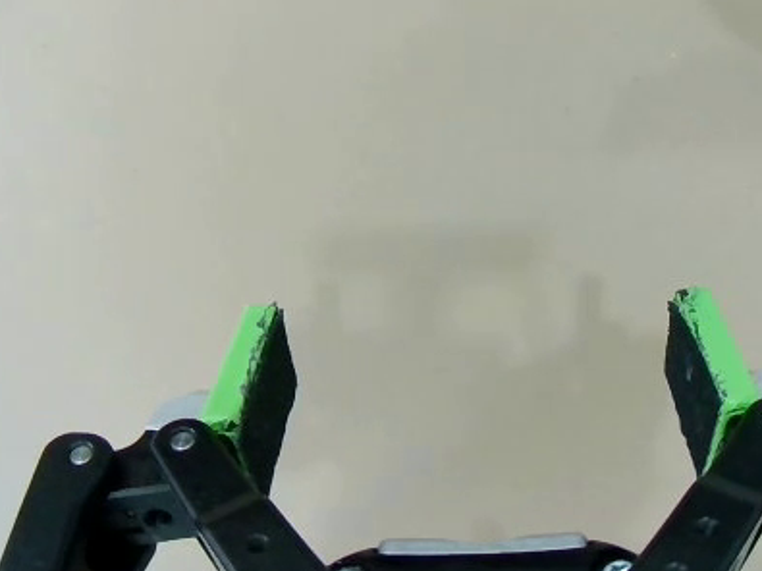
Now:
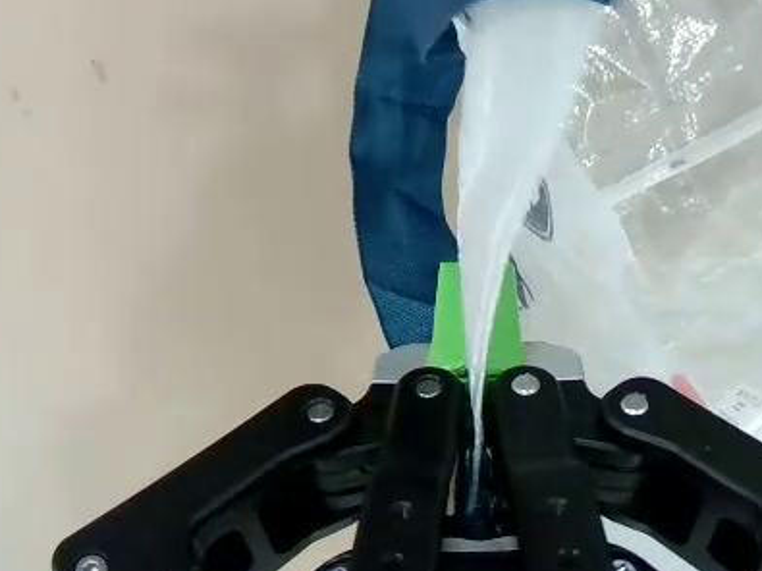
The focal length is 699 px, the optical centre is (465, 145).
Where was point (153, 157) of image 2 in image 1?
[359, 20]
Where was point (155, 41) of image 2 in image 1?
out of view
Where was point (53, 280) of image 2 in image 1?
[191, 223]
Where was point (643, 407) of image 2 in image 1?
on the gripper
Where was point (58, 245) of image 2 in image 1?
[205, 168]
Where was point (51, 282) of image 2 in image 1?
[188, 227]
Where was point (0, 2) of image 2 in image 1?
out of view
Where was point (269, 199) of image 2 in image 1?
[537, 65]
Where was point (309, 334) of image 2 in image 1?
[603, 281]
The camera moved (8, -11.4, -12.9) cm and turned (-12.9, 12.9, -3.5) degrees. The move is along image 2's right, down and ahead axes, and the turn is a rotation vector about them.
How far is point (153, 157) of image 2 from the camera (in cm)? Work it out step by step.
In image 1: (359, 20)
Lens distortion: too large to triangulate
Depth by eye: about 35.9 cm
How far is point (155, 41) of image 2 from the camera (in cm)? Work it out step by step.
In image 1: out of view, so can't triangulate
Depth by eye: about 35.1 cm
